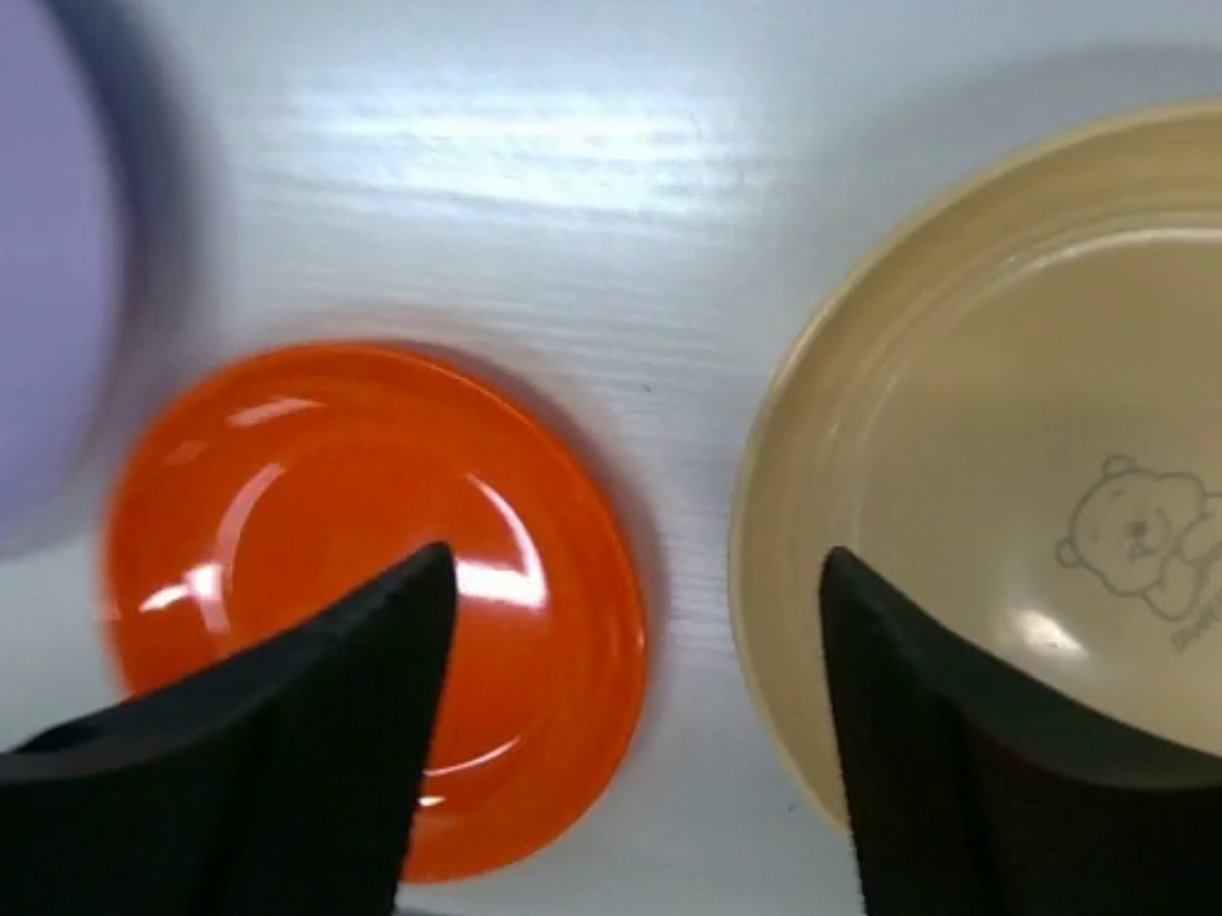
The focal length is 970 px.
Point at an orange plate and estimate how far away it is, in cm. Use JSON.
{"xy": [322, 459], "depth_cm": 25.1}
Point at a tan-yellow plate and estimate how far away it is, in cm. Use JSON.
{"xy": [1117, 410], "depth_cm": 22.6}
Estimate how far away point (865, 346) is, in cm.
22.6
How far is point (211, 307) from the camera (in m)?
0.255
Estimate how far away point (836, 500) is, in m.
0.242
